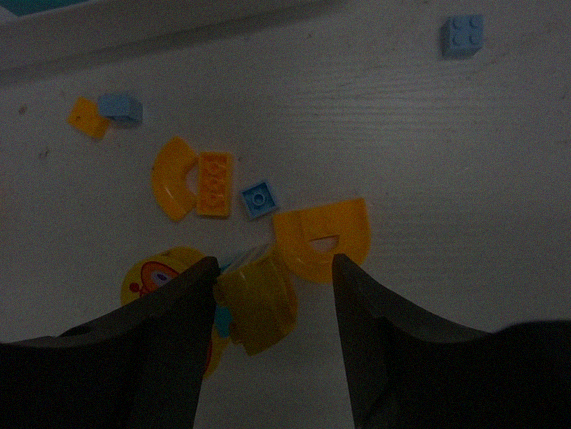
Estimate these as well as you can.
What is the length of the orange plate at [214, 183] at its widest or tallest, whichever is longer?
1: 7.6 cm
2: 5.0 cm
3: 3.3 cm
3

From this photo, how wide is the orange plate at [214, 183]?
1.7 cm.

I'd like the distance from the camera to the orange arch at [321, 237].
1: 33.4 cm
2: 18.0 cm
2

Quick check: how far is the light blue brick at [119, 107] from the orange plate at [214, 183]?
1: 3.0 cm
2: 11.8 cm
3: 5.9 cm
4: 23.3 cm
3

